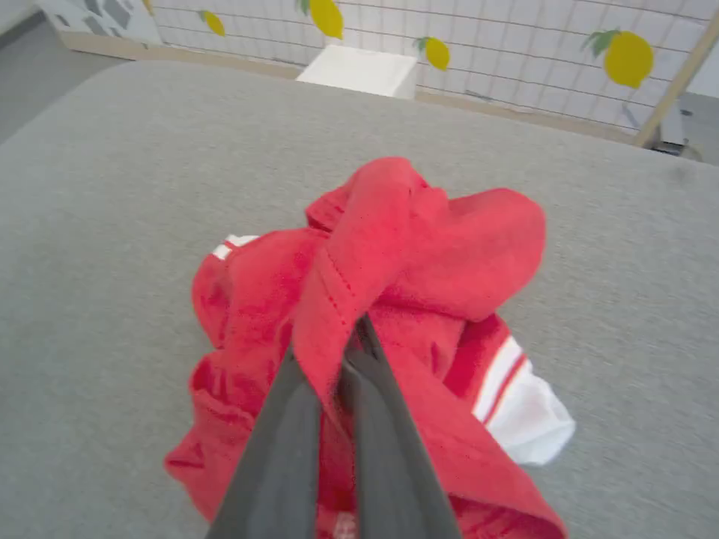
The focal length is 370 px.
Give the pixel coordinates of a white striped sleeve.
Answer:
[527, 407]

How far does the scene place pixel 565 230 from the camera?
0.845ft

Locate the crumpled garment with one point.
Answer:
(441, 224)

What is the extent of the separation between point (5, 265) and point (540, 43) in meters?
0.86

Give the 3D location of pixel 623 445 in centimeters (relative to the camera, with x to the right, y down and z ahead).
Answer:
(12.5, 8.4, 18.5)

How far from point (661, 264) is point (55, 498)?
1.241 feet

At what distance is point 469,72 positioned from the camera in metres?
0.79

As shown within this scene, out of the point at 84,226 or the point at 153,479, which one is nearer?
the point at 153,479

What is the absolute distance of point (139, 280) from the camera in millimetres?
242

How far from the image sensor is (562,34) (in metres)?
0.67

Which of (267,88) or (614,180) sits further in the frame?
(267,88)

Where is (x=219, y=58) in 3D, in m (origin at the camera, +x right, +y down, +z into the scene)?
(-0.398, -0.607, 1.009)

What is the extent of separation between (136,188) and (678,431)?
38.8 cm

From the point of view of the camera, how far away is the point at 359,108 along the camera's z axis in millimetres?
352

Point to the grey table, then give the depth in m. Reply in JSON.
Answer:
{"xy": [65, 224], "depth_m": 0.277}

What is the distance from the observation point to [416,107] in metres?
0.35

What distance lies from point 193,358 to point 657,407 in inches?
9.73

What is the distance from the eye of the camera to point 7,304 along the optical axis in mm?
239

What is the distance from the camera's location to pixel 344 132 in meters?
0.33
